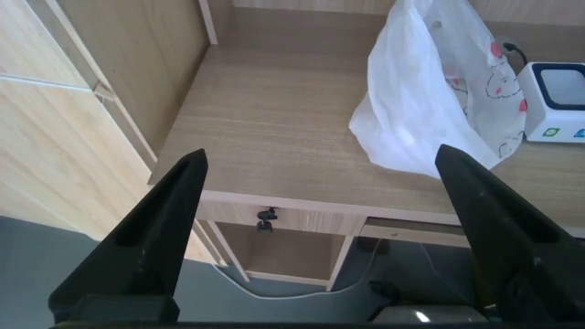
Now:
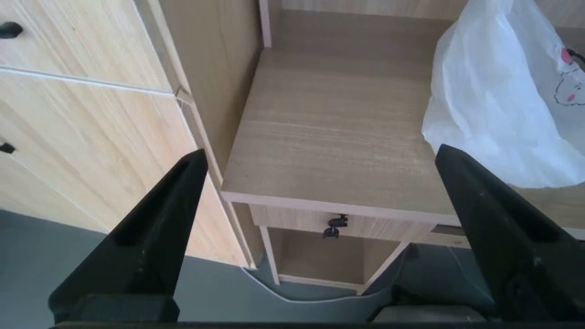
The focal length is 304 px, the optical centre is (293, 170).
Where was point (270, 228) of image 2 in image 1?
[217, 223]
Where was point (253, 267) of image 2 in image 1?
[224, 264]
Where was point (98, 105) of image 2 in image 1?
[26, 101]
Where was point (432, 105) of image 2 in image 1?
[364, 99]
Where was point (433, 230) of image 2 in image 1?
[366, 223]
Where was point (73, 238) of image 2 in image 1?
[48, 237]
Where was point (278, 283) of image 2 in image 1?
[248, 280]
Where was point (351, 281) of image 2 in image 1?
[318, 276]
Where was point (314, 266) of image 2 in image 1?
[281, 262]
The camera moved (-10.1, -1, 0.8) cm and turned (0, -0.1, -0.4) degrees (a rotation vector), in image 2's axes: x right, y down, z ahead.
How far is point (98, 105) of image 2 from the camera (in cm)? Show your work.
Same point in image 1: (26, 101)
Lens distortion: small
Corrected for the turn = (26, 101) rotated by (0, 0.1, 0.4) degrees = (27, 99)
Parallax in x = 27 - 98 = -71 px
Pixels from centre = 27 - 293 = -266 px
Depth = (focal length * move right - pixels from centre * move ahead) / parallax = (304 * (-10.1) - (-266) * 0.8) / (-71) = (-3070.4 - (-212.8)) / (-71) = -2857.6 / (-71) = 40.2 cm
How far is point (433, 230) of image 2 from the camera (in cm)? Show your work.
Same point in image 1: (366, 223)
Lens distortion: small
Corrected for the turn = (366, 223) rotated by (0, 0.1, 0.4) degrees = (366, 224)
Parallax in x = 366 - 433 = -67 px
Pixels from centre = 366 - 293 = 73 px
Depth = (focal length * move right - pixels from centre * move ahead) / parallax = (304 * (-10.1) - 73 * 0.8) / (-67) = (-3070.4 - 58.4) / (-67) = -3128.8 / (-67) = 46.7 cm
